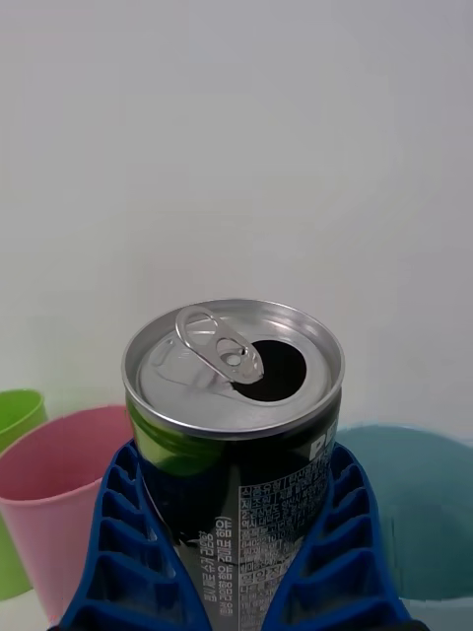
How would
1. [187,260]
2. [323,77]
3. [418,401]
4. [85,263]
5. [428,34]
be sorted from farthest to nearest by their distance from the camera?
[85,263]
[187,260]
[418,401]
[323,77]
[428,34]

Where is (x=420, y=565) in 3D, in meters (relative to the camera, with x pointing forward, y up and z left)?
(0.354, -0.229, -0.174)

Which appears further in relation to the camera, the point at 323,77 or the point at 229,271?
the point at 229,271

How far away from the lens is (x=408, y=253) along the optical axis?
347mm

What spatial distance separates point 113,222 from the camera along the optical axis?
46.6 centimetres

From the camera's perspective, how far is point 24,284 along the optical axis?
0.572 metres

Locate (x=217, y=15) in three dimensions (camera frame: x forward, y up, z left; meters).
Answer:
(0.361, 0.286, 0.014)

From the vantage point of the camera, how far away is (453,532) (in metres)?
0.330

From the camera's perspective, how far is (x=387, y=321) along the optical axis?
14.63 inches

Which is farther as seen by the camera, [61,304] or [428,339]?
[61,304]

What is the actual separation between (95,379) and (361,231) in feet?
1.382

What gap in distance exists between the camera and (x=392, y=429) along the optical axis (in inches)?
13.28

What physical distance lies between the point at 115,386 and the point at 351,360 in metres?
0.334

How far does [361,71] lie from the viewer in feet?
1.080

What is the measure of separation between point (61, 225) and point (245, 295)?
26.8cm

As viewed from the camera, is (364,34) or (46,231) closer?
(364,34)

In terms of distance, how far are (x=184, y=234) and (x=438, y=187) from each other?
0.251 metres

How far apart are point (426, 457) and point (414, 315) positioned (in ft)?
0.416

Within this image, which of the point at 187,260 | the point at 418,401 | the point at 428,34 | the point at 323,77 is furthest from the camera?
the point at 187,260

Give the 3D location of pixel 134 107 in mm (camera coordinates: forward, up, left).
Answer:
(420, 230, 107)

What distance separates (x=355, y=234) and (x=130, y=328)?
301 millimetres

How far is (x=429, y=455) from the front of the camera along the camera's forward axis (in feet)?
1.074

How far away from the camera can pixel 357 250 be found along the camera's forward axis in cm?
36.4
